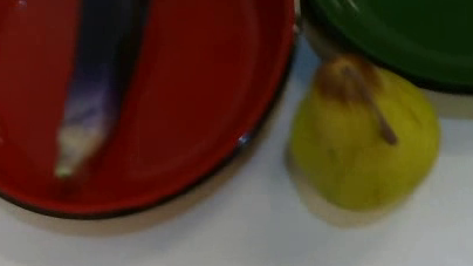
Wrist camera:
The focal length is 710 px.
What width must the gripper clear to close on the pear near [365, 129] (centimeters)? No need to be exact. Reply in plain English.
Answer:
The real-world width of the pear near [365, 129] is close to 7 cm.
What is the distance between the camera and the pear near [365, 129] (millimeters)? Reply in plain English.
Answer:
From the lens, the pear near [365, 129] is about 335 mm away.
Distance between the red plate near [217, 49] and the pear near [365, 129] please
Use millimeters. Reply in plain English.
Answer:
A string stretched from the red plate near [217, 49] to the pear near [365, 129] would measure 149 mm.
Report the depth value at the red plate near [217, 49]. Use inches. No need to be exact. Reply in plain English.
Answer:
The red plate near [217, 49] sits 18 in from the camera.
